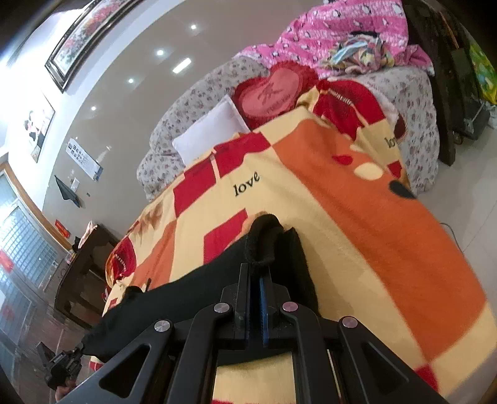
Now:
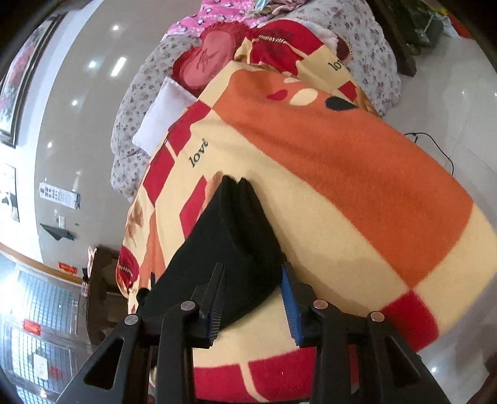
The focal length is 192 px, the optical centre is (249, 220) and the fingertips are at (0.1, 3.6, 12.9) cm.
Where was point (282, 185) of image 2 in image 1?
[336, 250]
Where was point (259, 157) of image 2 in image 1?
[318, 215]
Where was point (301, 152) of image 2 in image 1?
[364, 227]
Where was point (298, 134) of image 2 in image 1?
[362, 207]
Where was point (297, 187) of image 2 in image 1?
[351, 257]
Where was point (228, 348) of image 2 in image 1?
[227, 385]
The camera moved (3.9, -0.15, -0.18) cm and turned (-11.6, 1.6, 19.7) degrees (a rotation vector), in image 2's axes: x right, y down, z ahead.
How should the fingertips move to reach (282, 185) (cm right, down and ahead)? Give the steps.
In image 1: (336, 250)
Lens distortion: too large to triangulate
Depth ~ 14.1 cm
Right of the camera = (x - centre x) * depth / focal length = (282 - 249) * 14.1 / 192 = 2.4 cm
Down from the camera = (y - centre y) * depth / focal length = (185 - 220) * 14.1 / 192 = -2.6 cm
From the fingertips = (right, down, depth) - fingertips = (2.4, -2.6, 14.1) - (0.1, 3.6, 12.9) = (2.3, -6.2, 1.2) cm
If I closed now, would that point be between the fingertips? no
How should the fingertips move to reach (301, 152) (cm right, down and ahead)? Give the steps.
In image 1: (364, 227)
Lens distortion: too large to triangulate
Depth ~ 12.6 cm
Right of the camera ~ 3.7 cm
Down from the camera ~ -4.8 cm
From the fingertips = (right, down, depth) - fingertips = (3.7, -4.8, 12.6) - (0.1, 3.6, 12.9) = (3.6, -8.4, -0.3) cm
If I closed now, would that point be between the fingertips? no
